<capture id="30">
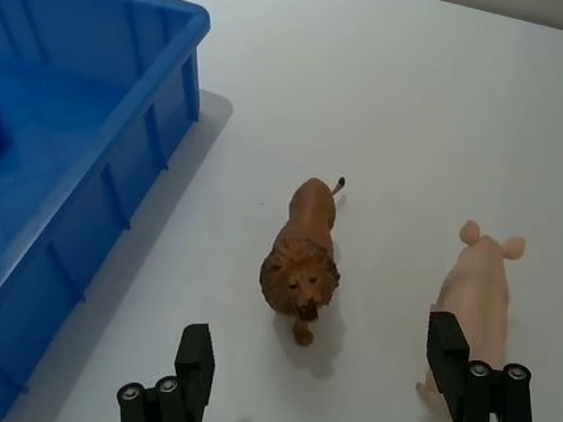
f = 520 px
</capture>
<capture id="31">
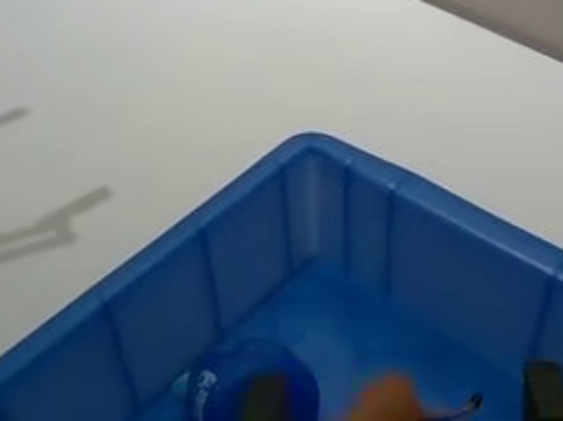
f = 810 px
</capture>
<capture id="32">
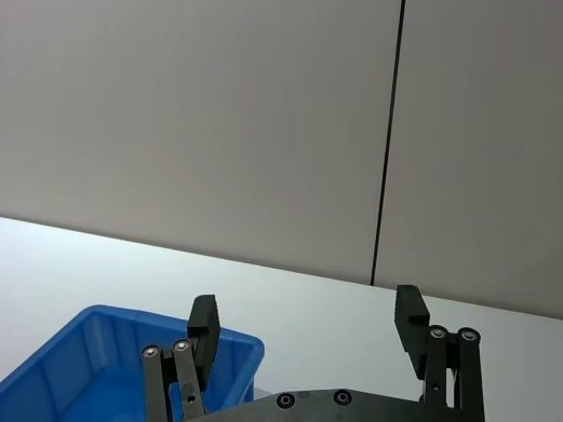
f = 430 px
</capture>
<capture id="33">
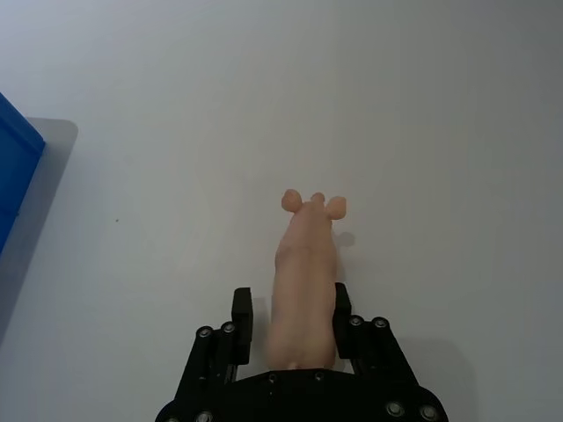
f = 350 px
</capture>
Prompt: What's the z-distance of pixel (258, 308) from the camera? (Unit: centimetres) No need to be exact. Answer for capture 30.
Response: 26 centimeters

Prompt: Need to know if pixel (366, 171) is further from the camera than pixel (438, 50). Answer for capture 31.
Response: no

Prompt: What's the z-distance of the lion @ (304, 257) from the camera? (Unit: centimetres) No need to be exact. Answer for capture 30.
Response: 21 centimeters

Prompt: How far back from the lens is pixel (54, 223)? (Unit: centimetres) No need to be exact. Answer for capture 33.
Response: 22 centimeters

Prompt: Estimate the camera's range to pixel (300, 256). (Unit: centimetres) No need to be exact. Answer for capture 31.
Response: 39 centimeters

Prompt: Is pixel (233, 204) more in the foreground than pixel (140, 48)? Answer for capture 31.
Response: yes

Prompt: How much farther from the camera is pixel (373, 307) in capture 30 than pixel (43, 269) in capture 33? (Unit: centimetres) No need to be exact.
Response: 6 centimeters

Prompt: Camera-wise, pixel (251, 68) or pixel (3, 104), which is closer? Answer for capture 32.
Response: pixel (251, 68)

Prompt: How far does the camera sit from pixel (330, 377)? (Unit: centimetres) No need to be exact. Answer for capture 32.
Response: 43 centimeters

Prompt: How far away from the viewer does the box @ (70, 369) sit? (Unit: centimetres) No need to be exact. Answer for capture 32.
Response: 39 centimeters

